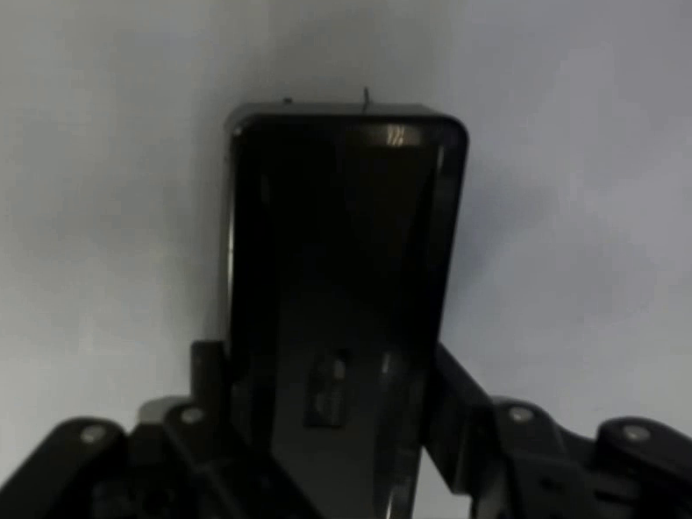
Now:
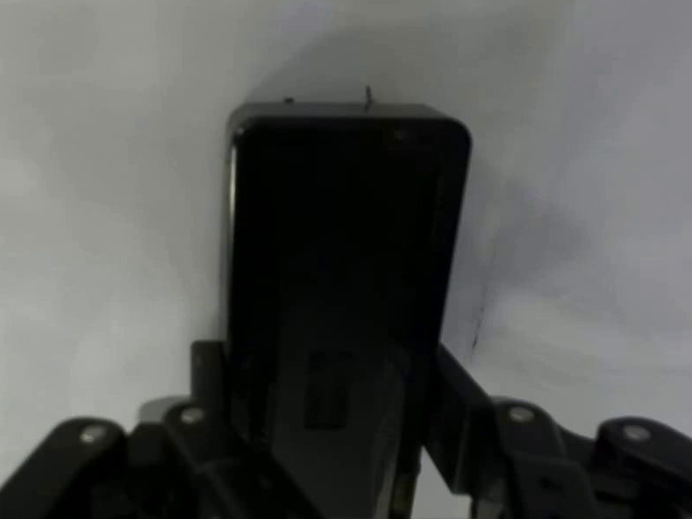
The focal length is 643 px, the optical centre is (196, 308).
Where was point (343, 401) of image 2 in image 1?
moved
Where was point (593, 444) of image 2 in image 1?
on the gripper
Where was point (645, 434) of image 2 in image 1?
on the gripper
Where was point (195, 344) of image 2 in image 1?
on the gripper
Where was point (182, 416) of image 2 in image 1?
on the gripper
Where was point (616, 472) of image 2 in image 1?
on the gripper
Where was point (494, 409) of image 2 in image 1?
on the gripper
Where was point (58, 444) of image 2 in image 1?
on the gripper
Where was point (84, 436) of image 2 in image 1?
on the gripper
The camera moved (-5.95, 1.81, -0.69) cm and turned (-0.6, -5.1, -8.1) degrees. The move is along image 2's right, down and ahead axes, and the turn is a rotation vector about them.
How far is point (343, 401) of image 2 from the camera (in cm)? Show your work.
Same point in image 1: it moved, so can't triangulate
Depth by eye ≈ 14.9 cm
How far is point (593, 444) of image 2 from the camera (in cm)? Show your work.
Same point in image 1: it moves with the camera, so can't triangulate
Depth by eye ≈ 12.2 cm
